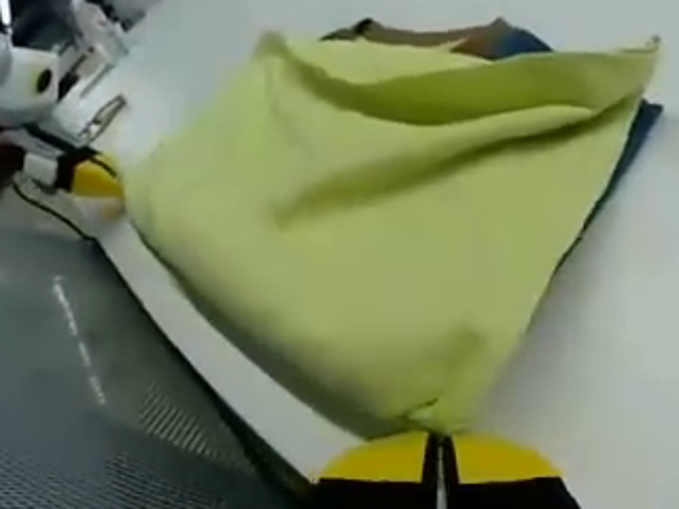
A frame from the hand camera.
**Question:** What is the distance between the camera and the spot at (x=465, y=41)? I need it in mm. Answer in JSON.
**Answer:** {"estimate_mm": 240}

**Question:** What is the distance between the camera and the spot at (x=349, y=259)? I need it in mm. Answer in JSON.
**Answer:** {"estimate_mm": 186}

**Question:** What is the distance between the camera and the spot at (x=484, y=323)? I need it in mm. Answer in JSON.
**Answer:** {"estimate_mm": 138}

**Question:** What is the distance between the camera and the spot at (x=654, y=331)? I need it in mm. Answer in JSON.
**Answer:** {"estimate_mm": 113}

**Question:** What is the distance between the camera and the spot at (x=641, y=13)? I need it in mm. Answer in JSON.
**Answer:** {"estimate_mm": 191}

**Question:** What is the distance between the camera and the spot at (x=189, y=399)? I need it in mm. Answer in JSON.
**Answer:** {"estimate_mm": 201}

